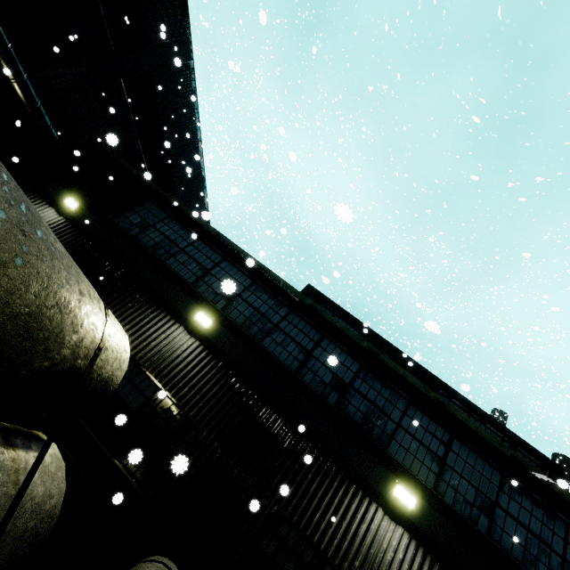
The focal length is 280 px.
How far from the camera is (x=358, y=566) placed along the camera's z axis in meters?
5.26

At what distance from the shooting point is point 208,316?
7.55 meters

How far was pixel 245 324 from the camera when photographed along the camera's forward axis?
7.85 m

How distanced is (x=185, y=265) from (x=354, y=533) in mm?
7629

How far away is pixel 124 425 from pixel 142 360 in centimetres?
139

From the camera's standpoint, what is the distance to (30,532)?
3.39 metres

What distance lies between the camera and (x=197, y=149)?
752 inches

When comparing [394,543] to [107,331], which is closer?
[107,331]

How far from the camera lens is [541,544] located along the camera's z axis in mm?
5961

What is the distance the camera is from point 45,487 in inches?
143

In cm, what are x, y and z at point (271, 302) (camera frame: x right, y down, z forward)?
(-40, 51, 836)

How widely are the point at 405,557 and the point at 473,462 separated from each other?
266 centimetres

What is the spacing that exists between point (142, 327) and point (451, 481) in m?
8.14

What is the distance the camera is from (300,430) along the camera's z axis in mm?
4898

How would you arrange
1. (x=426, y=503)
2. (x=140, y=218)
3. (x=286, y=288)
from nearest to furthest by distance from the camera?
(x=426, y=503) < (x=286, y=288) < (x=140, y=218)

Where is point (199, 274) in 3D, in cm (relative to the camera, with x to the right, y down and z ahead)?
(-258, -31, 855)

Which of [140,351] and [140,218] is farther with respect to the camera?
[140,218]

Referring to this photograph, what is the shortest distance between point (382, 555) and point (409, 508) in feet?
3.17

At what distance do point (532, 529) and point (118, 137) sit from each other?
20.7 meters

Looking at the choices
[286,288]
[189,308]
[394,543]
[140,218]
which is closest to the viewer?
[394,543]

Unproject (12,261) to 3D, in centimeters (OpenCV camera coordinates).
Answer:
(-239, -21, 249)

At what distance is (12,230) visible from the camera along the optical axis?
2.48m

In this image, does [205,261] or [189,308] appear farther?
[205,261]
